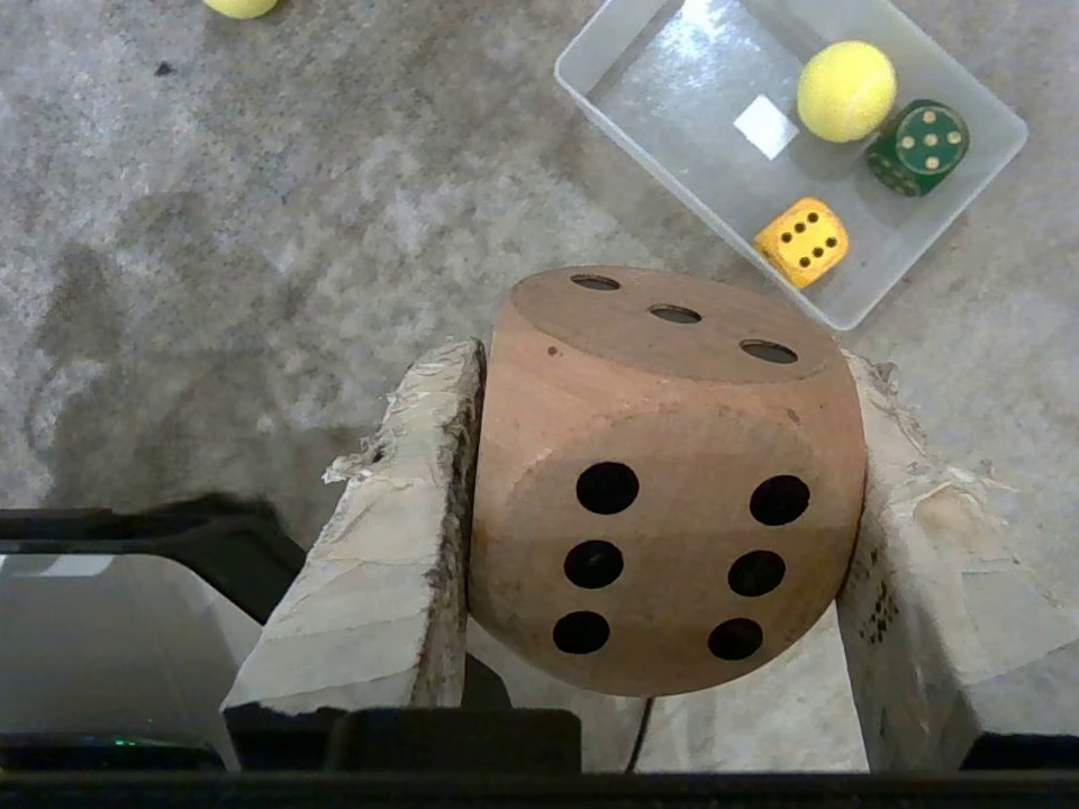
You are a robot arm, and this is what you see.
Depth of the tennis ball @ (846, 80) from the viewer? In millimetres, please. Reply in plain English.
The camera is separated from the tennis ball @ (846, 80) by 482 millimetres.

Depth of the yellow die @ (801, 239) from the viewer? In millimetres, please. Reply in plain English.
The camera is separated from the yellow die @ (801, 239) by 500 millimetres.

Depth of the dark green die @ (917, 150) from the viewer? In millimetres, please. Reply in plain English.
The camera is separated from the dark green die @ (917, 150) by 489 millimetres.

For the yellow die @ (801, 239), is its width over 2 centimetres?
Yep.

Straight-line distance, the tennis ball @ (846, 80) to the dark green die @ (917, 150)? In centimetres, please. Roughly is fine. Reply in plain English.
The tennis ball @ (846, 80) and the dark green die @ (917, 150) sit about 7 centimetres from each other.

